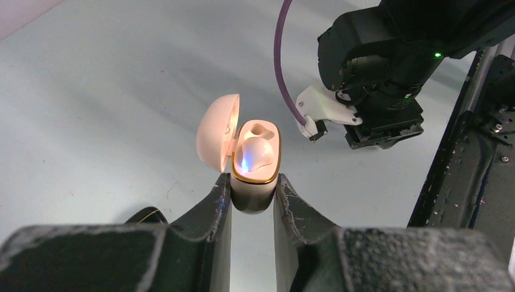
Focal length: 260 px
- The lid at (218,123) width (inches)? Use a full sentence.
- The lid at (218,123) measures 0.7 in across.
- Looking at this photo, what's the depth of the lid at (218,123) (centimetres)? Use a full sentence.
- The estimated depth of the lid at (218,123) from the camera is 12.0 cm.
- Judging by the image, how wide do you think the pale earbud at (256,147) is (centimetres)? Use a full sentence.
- In reality, the pale earbud at (256,147) is 1.3 cm wide.
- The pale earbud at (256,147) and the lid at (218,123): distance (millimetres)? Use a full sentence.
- Going straight from the pale earbud at (256,147) to the lid at (218,123) covers 22 mm.
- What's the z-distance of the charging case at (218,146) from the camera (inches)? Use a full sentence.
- The charging case at (218,146) lies at roughly 4.6 in from the camera.
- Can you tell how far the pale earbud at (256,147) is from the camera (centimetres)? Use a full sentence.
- The range from the camera to the pale earbud at (256,147) is 11.3 cm.
